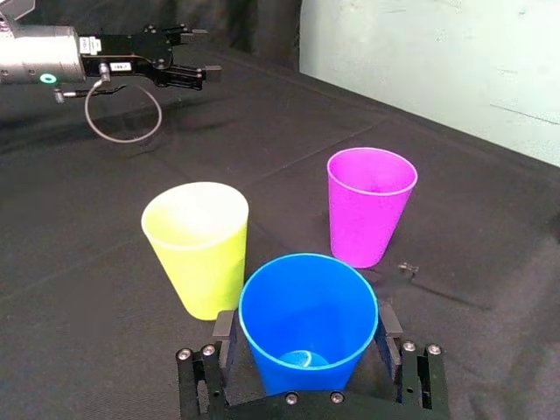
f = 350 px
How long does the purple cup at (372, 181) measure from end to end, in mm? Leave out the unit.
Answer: 93
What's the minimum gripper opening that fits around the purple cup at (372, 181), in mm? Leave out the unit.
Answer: 52
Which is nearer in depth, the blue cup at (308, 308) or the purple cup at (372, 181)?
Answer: blue cup
